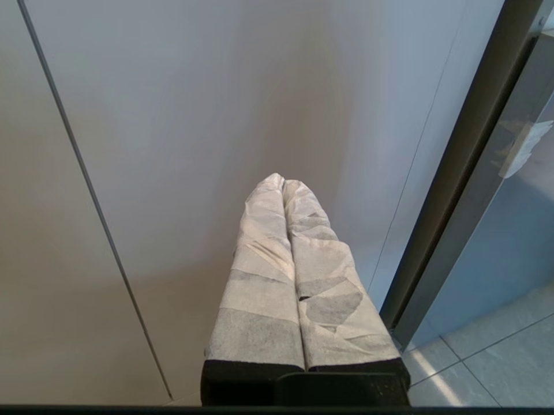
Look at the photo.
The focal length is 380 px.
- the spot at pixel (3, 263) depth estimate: 373 mm
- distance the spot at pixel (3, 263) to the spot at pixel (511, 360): 1125 mm
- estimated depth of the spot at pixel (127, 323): 534 mm
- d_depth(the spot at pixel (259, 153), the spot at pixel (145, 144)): 78 mm
